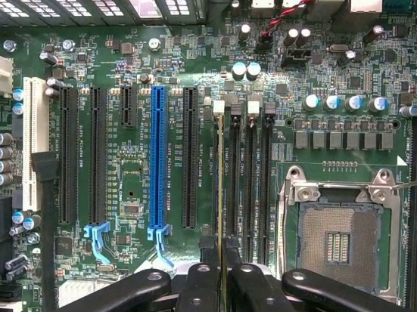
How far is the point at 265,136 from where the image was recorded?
19.2 cm

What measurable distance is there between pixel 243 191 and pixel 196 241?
4.6 cm

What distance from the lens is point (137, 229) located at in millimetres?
201

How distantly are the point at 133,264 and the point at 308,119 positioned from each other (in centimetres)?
15.1

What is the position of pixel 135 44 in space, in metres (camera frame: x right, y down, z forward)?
(-0.048, -0.074, 0.197)

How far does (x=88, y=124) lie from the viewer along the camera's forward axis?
7.88 inches

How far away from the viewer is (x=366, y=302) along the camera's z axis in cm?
8.5

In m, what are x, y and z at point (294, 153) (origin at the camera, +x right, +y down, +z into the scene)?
(0.056, -0.001, 0.193)

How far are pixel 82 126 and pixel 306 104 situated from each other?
0.15 meters

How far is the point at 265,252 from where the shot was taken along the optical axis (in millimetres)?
193

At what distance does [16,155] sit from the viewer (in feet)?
0.67

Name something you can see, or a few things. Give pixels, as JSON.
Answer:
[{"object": "thin green ram", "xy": [220, 181]}]

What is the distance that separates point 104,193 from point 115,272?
0.06m

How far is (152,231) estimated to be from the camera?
0.611 ft

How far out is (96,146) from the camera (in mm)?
192
